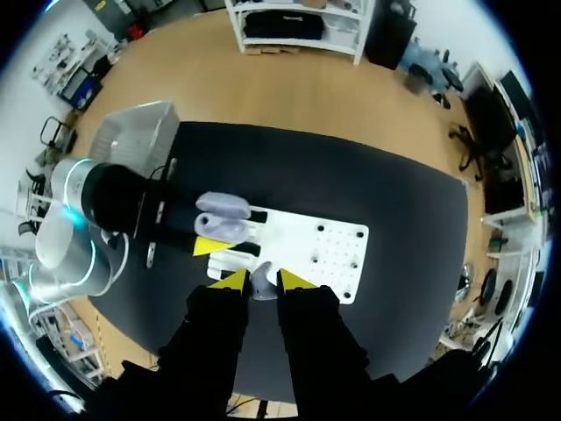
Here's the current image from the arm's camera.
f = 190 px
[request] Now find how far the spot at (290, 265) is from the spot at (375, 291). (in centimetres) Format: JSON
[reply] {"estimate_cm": 19.3}
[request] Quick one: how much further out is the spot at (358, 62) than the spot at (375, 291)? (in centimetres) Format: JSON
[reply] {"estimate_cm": 94.1}
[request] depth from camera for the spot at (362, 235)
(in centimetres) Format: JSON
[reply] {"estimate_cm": 32.3}
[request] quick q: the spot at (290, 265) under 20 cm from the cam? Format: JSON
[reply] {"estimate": false}
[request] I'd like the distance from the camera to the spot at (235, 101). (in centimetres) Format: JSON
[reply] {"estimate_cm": 128.9}
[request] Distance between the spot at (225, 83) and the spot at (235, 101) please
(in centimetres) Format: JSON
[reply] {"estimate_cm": 26.9}
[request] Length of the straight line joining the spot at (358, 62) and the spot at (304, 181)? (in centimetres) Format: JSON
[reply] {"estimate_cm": 177.5}
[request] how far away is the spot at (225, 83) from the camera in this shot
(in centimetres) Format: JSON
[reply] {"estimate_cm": 134.1}
